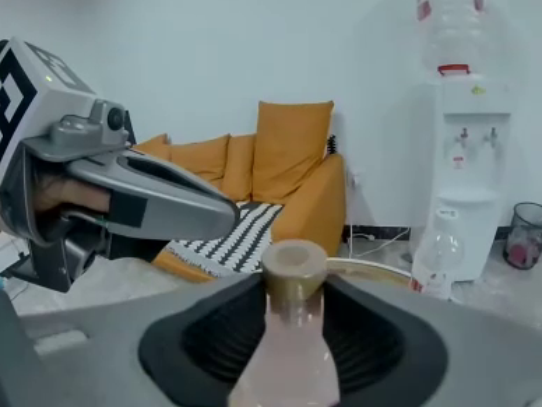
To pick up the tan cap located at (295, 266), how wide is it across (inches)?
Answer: 1.3 in.
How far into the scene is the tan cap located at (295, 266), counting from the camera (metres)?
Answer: 0.098 m.
